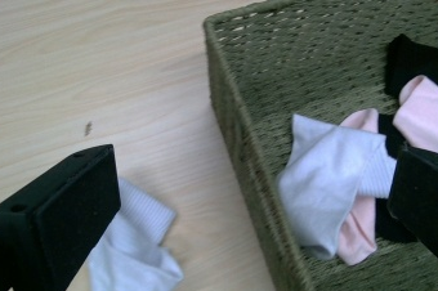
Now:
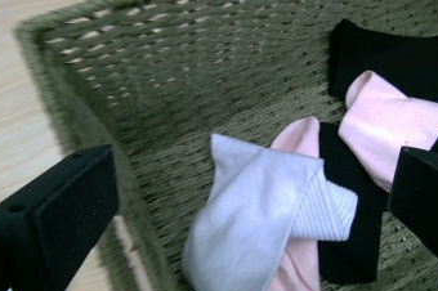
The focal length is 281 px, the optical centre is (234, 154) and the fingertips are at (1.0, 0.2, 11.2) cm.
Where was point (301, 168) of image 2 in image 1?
[367, 141]
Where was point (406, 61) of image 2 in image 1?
out of view
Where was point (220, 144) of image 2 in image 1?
[300, 122]
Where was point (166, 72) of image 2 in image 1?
[267, 63]
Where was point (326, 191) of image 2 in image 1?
[386, 160]
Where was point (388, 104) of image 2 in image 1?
[436, 103]
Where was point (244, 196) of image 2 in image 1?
[320, 159]
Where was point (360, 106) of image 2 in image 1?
[412, 102]
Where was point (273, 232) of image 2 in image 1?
[345, 185]
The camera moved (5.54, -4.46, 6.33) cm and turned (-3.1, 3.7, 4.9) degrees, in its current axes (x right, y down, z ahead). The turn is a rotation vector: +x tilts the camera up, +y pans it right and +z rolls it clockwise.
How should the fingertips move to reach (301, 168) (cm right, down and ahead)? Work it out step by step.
Same point in image 1: (367, 141)
Lens distortion: small
With the camera's turn undone = (367, 141) rotated by (3.1, -3.7, -4.9) degrees = (344, 116)
Parallax in y = 116 − 168 = -52 px
Pixels from centre = 116 − 154 = -38 px
Depth = (focal length × move down − pixels from centre × move ahead) / parallax = (281 × (-4.46) − (-38) × 6.33) / (-52) = (-1253.26 − (-240.54)) / (-52) = -1012.72 / (-52) = 19.5 cm
Right of the camera = (x − centre x) × depth / focal length = (301 − 234) × 19.5 / 281 = 4.6 cm
Down from the camera = (y − centre y) × depth / focal length = (168 − 154) × 19.5 / 281 = 1.0 cm
From the fingertips = (right, down, depth) − fingertips = (4.6, 1.0, 19.5) − (1.0, 0.2, 11.2) = (3.6, 0.8, 8.3) cm
Between the fingers? no
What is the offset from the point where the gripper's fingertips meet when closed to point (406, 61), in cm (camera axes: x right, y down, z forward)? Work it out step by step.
Same point in image 1: out of view, so can't triangulate
Estimated depth ≈ 25.8 cm
Right of the camera ≈ 16.0 cm
Down from the camera ≈ -8.7 cm
From the fingertips = (right, down, depth) − fingertips = (16.0, -8.7, 25.8) − (1.0, 0.2, 11.2) = (15.0, -8.9, 14.6) cm
Between the fingers? no
